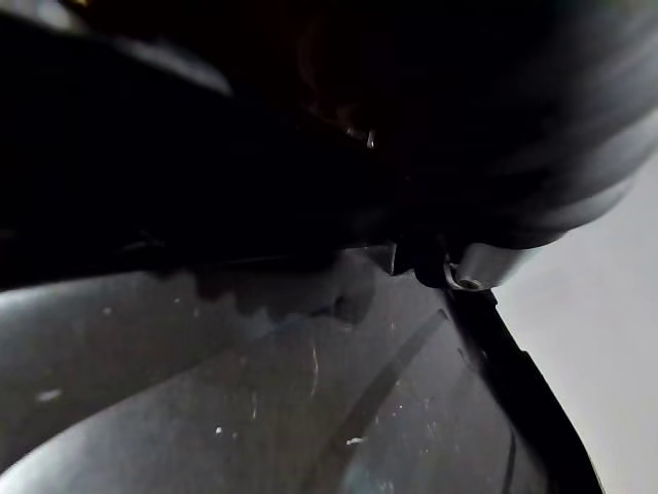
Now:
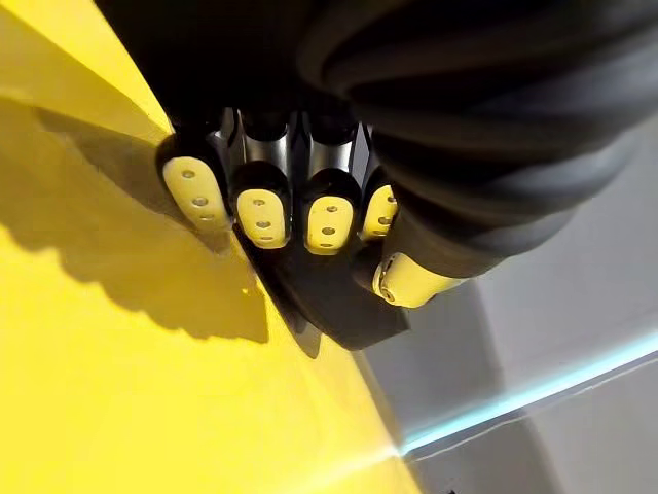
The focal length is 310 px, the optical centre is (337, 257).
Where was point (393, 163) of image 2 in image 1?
moved
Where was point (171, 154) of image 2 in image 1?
moved
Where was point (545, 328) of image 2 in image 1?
out of view
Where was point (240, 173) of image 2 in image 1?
moved
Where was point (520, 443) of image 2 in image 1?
out of view
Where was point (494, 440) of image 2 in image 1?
out of view
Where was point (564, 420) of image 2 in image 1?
out of view
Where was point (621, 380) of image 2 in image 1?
out of view
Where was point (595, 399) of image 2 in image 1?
out of view
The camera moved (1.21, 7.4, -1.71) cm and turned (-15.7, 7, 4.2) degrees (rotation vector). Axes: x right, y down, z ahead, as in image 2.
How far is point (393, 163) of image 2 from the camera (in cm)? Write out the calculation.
In image 1: it moved, so can't triangulate
Depth by eye ≈ 6.5 cm
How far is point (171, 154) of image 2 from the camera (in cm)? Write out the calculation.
In image 1: it moved, so can't triangulate
Depth by eye ≈ 7.8 cm
